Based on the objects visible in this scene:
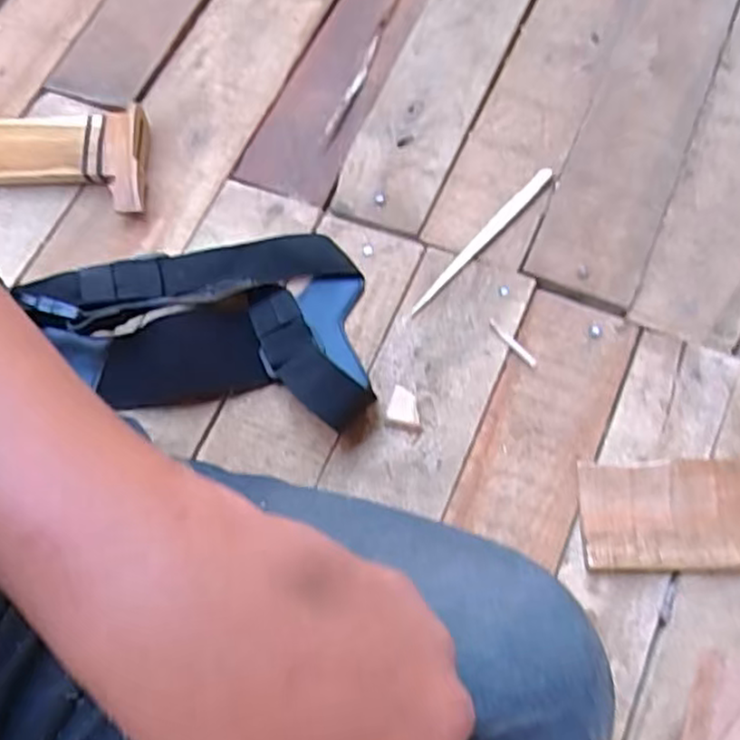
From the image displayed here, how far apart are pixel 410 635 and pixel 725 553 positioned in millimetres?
354

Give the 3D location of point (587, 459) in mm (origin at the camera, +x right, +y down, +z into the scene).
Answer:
(156, 64, 504)

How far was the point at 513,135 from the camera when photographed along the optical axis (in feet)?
2.04

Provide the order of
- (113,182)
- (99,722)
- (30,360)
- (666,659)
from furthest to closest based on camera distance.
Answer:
(113,182), (666,659), (99,722), (30,360)

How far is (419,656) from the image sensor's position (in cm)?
19.4

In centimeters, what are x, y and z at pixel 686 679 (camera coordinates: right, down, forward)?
(20.3, 19.9, 44.3)

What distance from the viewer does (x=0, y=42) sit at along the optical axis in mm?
673

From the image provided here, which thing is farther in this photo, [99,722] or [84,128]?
[84,128]

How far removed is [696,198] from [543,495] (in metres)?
0.29

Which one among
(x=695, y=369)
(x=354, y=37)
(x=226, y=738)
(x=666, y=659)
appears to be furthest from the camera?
(x=354, y=37)

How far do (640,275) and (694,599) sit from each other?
247mm

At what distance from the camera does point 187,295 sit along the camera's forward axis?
54.8 centimetres

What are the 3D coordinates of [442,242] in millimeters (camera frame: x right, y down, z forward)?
(59, -103, 580)

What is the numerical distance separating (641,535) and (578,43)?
449mm

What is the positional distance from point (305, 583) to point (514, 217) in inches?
18.05

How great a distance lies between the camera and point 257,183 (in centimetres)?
61.3

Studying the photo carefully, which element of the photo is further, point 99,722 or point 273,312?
point 273,312

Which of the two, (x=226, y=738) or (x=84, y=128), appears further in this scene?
(x=84, y=128)

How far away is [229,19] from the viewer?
0.68m

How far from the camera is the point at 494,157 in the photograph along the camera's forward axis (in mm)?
611

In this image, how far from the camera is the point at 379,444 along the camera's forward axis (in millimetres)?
518

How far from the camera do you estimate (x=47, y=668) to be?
28.7 centimetres

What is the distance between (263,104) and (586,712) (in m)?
0.56
